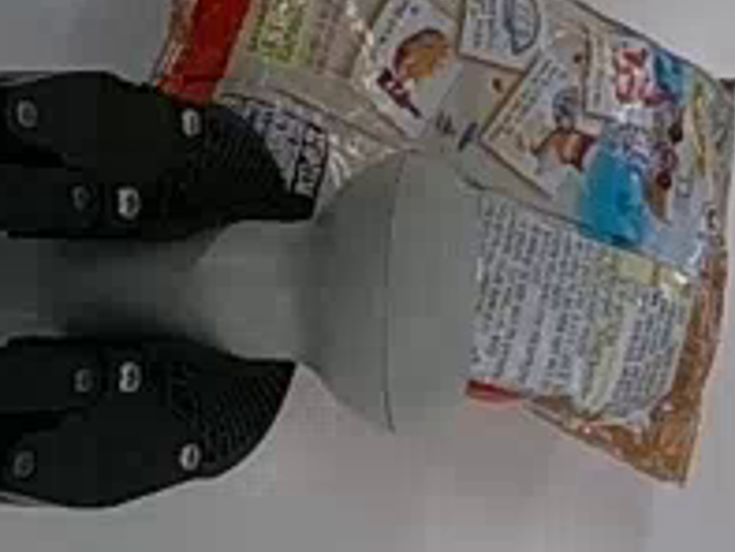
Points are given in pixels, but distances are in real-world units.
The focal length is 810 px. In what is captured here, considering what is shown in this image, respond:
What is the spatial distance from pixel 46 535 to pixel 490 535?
0.14m

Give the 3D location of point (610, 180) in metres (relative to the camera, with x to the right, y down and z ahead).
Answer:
(0.084, -0.033, 0.272)

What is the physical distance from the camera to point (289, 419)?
0.905ft

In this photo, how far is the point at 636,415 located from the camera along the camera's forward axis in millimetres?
270

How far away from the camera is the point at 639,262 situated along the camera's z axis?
0.888 feet

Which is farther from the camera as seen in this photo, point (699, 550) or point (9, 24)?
point (699, 550)

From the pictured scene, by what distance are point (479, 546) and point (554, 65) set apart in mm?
175

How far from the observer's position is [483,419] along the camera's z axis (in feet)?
0.99

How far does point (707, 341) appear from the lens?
0.28 metres

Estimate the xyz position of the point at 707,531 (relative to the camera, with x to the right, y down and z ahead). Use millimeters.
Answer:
(148, 113, 334)

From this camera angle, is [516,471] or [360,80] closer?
[360,80]

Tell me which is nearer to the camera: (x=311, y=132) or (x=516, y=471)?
(x=311, y=132)

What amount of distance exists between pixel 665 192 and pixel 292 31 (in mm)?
137

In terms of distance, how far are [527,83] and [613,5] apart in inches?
4.60

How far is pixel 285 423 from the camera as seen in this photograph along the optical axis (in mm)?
275

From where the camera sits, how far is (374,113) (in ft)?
0.83

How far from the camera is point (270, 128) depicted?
0.798ft

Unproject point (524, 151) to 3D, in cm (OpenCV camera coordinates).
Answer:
(5.2, -4.2, 26.6)

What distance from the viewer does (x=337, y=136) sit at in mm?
249

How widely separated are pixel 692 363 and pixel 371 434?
0.385 ft

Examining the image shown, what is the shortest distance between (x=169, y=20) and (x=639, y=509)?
25.4 centimetres
